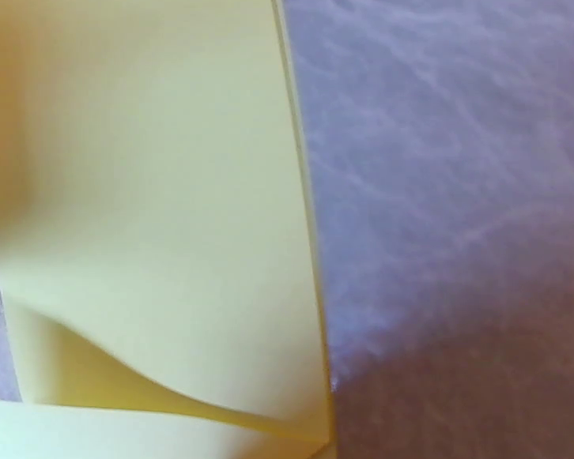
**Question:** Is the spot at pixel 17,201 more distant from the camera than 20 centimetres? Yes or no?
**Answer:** No

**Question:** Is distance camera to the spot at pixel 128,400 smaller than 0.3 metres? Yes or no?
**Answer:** Yes

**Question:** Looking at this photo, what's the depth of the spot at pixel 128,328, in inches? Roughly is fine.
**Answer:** Roughly 4 inches

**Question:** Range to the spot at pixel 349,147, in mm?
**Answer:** Roughly 66 millimetres

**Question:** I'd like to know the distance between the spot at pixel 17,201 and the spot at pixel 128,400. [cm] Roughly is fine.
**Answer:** Roughly 6 centimetres

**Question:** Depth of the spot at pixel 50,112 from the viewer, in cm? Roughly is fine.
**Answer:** Roughly 11 centimetres

